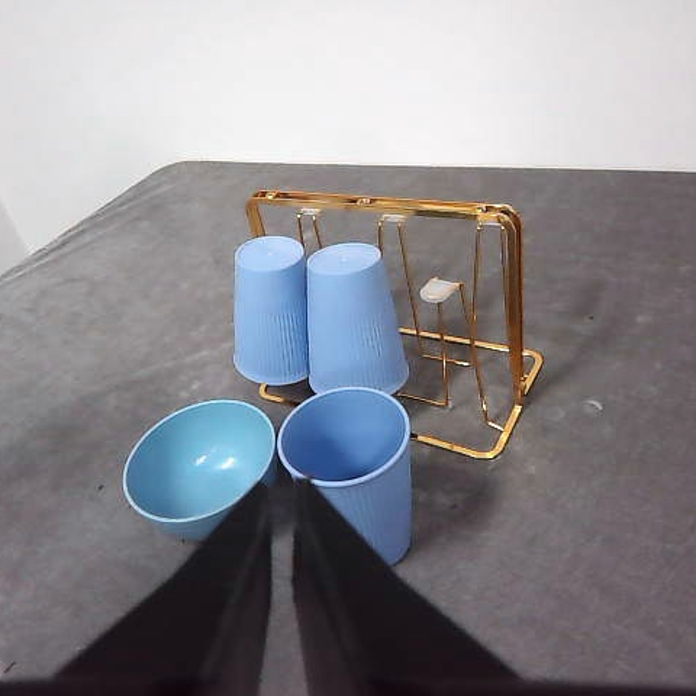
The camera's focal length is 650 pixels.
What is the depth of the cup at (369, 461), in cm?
40.6
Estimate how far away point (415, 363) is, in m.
0.59
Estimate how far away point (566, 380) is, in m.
0.53
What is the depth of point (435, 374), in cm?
57.5
